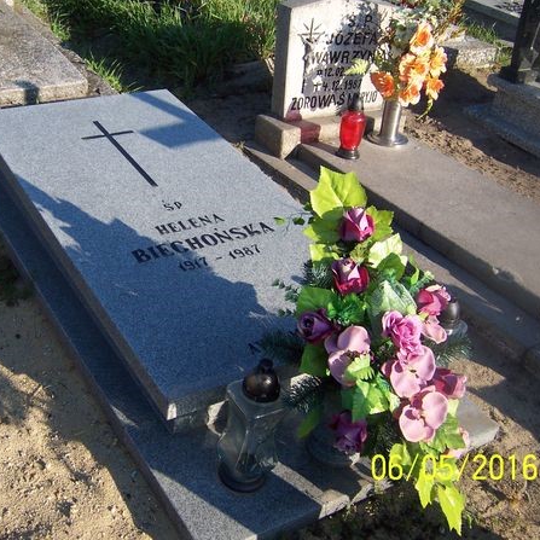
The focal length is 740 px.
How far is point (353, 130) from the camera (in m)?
2.690
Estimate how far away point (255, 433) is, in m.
1.556
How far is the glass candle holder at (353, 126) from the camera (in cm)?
273.6
